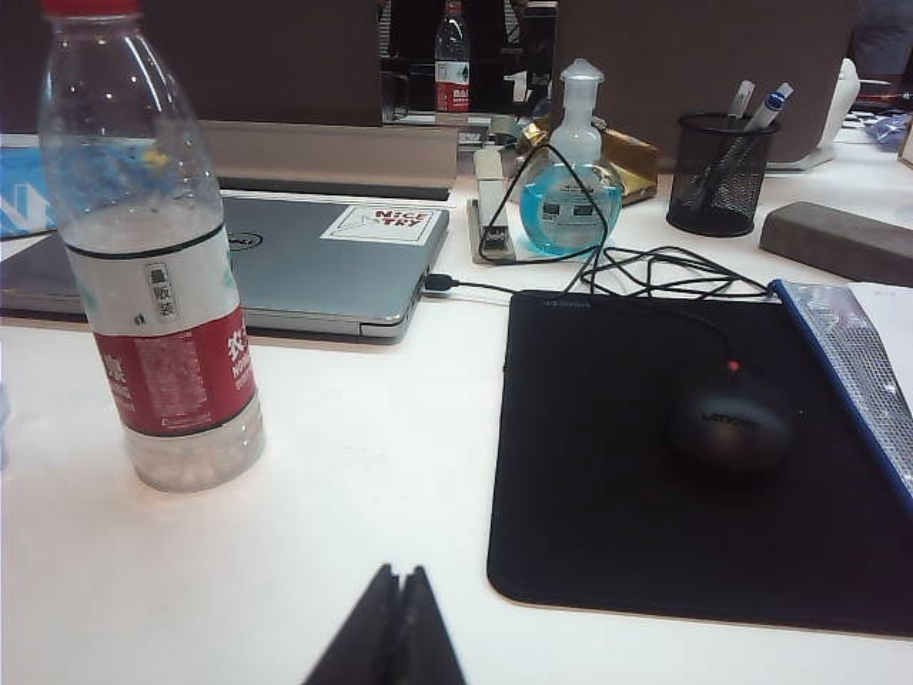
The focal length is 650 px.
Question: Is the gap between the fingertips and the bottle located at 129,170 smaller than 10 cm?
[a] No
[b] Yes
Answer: a

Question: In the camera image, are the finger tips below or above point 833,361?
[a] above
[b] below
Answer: b

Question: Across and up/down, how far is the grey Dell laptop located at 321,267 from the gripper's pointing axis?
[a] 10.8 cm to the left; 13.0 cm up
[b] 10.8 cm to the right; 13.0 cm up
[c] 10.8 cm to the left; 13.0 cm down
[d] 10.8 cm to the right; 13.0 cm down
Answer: c

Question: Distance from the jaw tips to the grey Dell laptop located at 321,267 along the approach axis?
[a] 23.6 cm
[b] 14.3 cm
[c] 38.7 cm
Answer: c

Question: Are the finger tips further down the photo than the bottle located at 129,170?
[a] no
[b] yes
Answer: b

